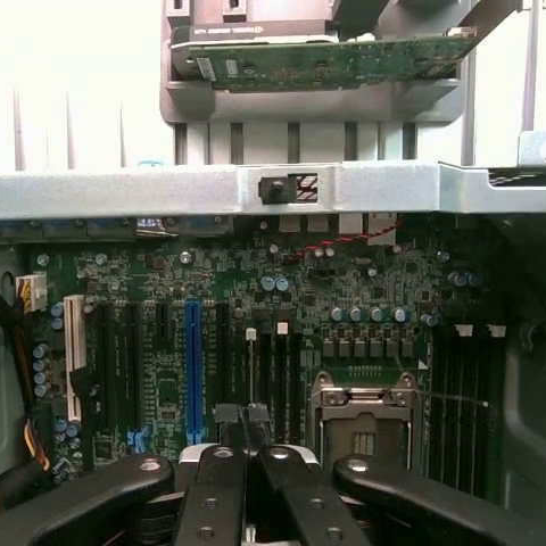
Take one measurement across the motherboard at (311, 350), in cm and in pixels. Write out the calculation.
True span ≈ 30.0 cm
Edges: (34, 343), (466, 354)
Span in pixels = √((466 - 34)² + (354 - 343)²) = 432 px
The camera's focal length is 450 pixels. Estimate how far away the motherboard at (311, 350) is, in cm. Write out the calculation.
Distance = focal length · true span / span in pixels = 450 · 30.0 / 432 = 31.2 cm
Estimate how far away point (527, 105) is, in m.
0.306
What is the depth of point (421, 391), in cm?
30.3
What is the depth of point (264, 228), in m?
0.292
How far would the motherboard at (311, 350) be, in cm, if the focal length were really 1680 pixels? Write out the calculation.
Distance = focal length · true span / span in pixels = 1680 · 30.0 / 432 = 116.7 cm
